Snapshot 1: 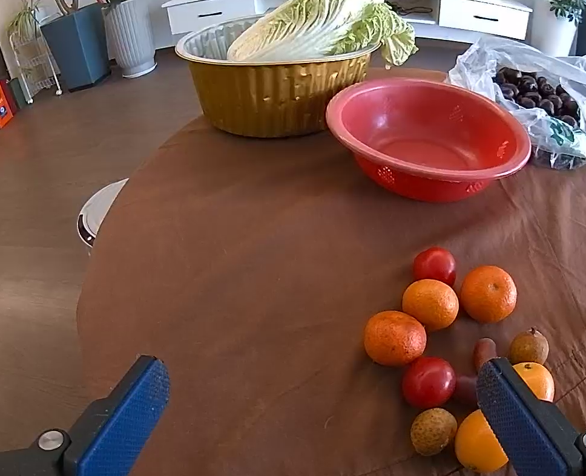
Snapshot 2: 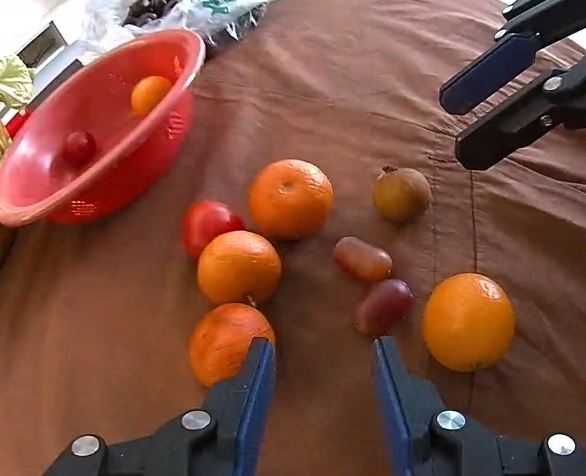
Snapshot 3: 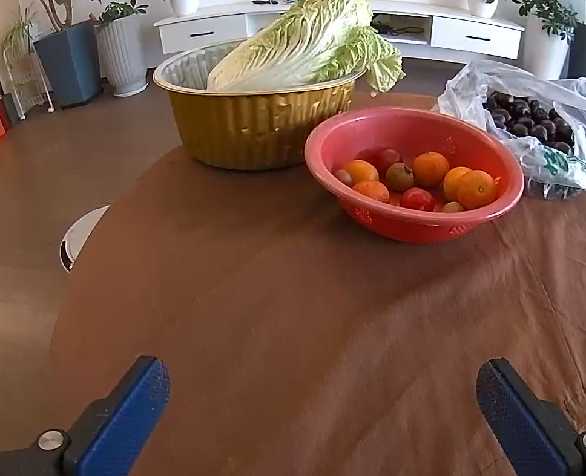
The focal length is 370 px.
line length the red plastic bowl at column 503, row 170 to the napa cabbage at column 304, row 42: 23.1 cm
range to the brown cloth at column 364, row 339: 23.9 cm
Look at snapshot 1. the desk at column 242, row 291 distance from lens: 26.6 cm
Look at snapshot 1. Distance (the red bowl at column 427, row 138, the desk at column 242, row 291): 26.8 cm
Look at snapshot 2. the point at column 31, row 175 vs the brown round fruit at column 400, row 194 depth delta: 9.0 cm
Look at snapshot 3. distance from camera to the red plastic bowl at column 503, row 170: 29.5 cm
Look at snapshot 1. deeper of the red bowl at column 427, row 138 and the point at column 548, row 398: the red bowl at column 427, row 138
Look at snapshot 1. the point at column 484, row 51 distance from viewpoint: 41.2 cm
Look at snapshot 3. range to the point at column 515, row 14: 160.6 cm
